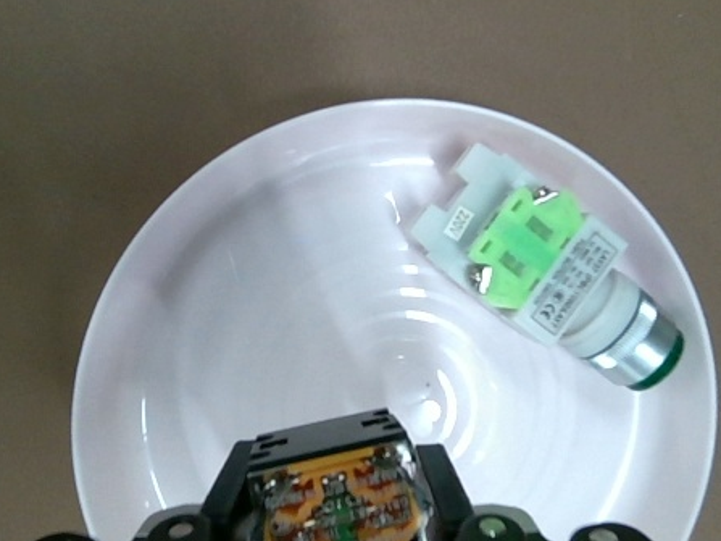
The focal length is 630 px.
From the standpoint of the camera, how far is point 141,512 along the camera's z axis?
0.184 meters

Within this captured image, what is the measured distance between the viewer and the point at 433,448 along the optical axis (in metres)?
0.156

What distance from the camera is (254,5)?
0.181 metres

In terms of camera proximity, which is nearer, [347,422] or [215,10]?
[347,422]

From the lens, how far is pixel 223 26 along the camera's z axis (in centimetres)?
18.1

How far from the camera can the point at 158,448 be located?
0.186m

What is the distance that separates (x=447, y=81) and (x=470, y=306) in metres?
0.069

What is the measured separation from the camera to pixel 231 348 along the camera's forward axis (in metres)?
0.187

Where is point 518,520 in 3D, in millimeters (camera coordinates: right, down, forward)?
(32, 50, 126)

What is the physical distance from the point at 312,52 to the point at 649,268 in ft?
0.388

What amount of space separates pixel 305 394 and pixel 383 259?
0.047 metres

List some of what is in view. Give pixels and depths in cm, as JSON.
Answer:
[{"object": "orange switch", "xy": [345, 515], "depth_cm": 12.2}]

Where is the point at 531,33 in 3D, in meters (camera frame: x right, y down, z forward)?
(0.053, -0.073, 0.188)

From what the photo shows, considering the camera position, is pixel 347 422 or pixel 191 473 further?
pixel 191 473

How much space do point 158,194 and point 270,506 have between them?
0.101m

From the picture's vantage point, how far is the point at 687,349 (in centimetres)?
18.4

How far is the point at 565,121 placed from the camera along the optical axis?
0.629 feet

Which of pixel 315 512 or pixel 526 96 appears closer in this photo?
pixel 315 512
